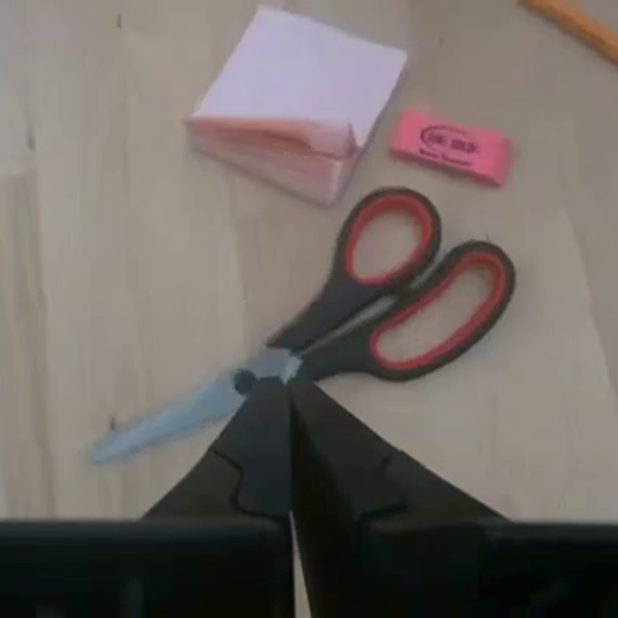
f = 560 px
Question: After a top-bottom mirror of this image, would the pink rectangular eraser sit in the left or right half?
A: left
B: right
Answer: B

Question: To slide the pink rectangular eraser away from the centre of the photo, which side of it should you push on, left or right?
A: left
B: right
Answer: A

